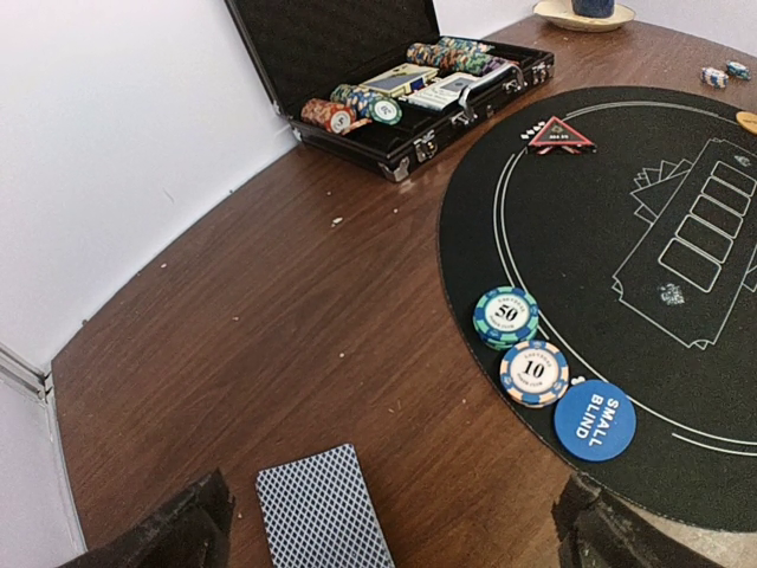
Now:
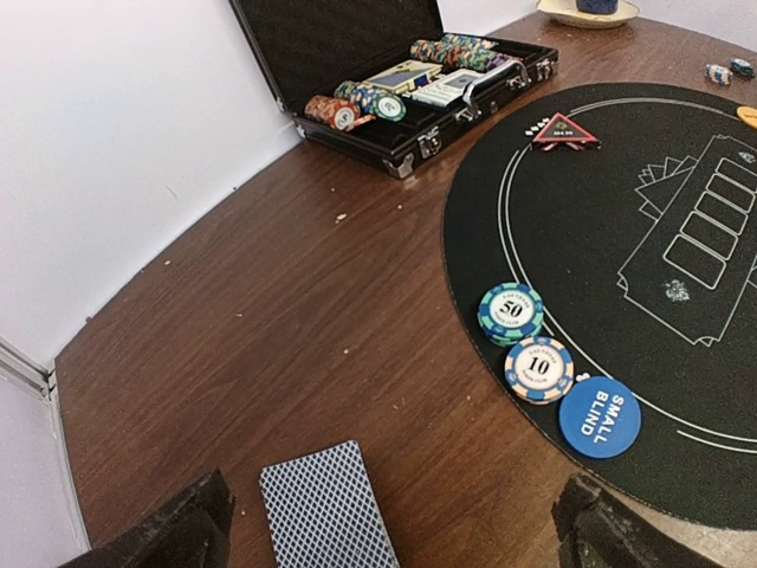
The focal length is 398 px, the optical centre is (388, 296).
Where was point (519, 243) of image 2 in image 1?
[515, 247]
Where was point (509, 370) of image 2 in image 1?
[504, 374]
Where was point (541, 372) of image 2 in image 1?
[536, 375]
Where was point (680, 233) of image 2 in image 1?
[675, 237]
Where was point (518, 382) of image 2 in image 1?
[513, 386]
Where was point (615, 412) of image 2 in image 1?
[610, 415]
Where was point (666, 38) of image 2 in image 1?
[662, 41]
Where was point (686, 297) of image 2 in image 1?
[681, 300]
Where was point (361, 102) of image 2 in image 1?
[357, 105]
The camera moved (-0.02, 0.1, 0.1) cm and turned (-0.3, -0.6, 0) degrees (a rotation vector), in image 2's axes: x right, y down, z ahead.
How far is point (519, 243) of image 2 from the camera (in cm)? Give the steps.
Same point in image 1: (515, 247)
Lens distortion: small
Corrected for the turn = (515, 247) rotated by (0.3, 0.6, 0) degrees = (520, 245)
Parallax in y = 245 − 243 = 2 px, too small to triangulate
Depth ≈ 28.5 cm
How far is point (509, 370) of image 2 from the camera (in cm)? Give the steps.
Same point in image 1: (504, 374)
Lens distortion: small
Corrected for the turn = (504, 374) rotated by (0.3, 0.6, 0) degrees = (508, 372)
Parallax in y = 372 − 370 = 2 px, too small to triangulate
Depth ≈ 21.8 cm
